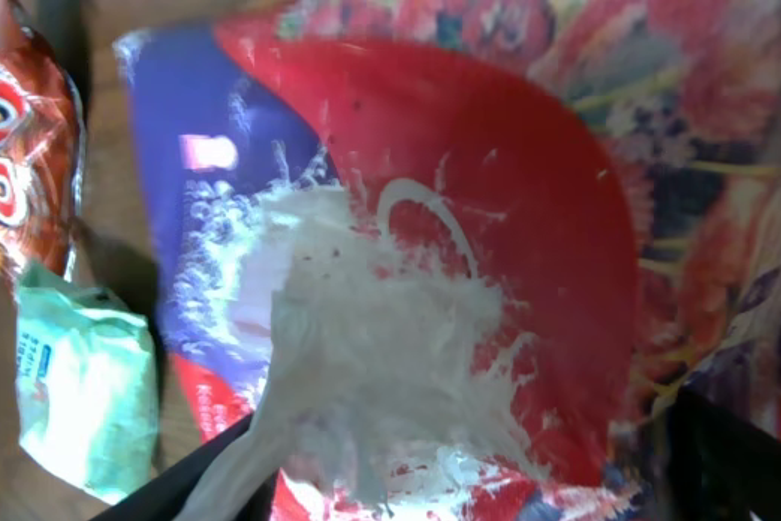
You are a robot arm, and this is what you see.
- I need the offset from my fingertips to the red snack packet at pixel (35, 141) along my own left/right, up/down and forward/back axes.
- left: 17.3 centimeters, up: 3.6 centimeters and forward: 12.6 centimeters
- Looking at the gripper, is the green packet at pixel (84, 343) off to its left or its right?
- left
- remaining TCP advance to the green packet at pixel (84, 343)?
- ~9.1 centimeters
